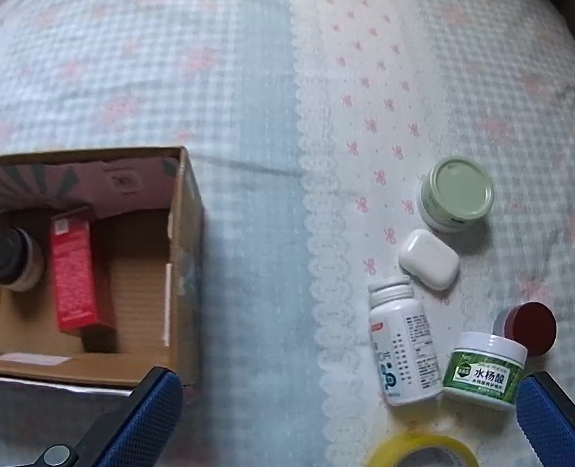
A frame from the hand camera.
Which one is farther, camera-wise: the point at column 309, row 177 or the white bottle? point at column 309, row 177
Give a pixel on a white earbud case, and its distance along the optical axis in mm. column 429, row 259, 347 millimetres
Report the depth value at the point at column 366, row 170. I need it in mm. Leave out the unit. 389
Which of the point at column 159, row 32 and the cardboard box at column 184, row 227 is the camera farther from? point at column 159, row 32
